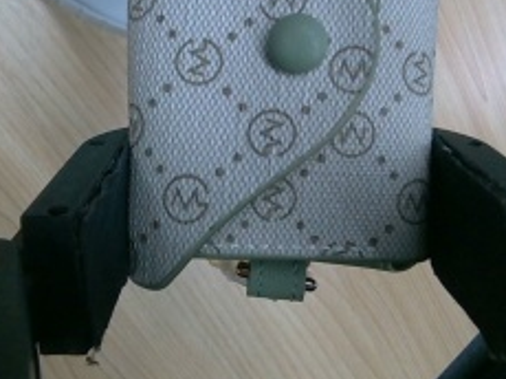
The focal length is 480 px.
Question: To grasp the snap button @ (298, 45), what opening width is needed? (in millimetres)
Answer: 11 mm

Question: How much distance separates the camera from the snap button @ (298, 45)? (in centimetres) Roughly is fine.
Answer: 8 cm

